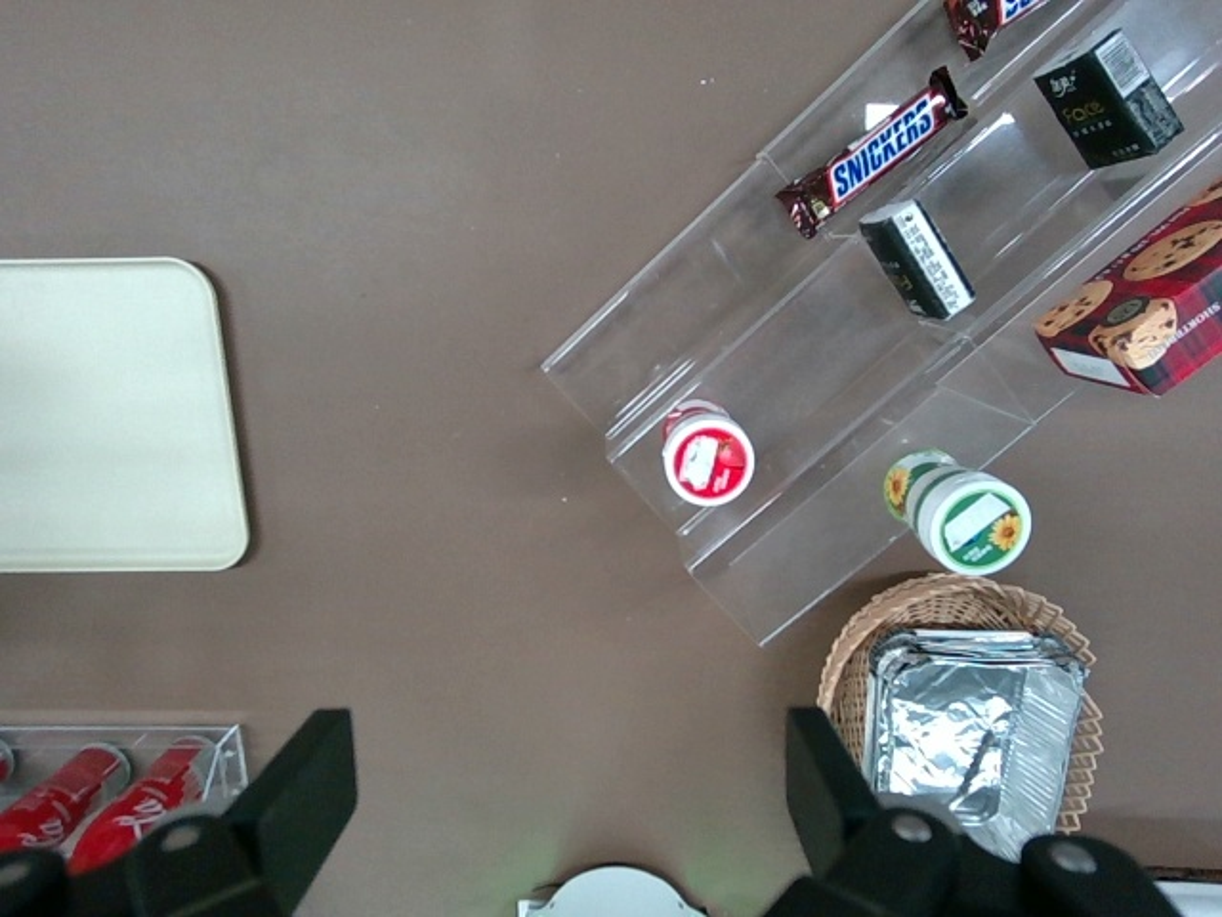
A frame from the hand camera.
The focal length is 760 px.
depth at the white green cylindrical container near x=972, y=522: 0.384 m
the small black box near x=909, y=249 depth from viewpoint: 0.432 m
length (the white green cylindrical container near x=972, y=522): 0.082 m
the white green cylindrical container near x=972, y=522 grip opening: 0.048 m
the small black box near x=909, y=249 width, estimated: 0.038 m
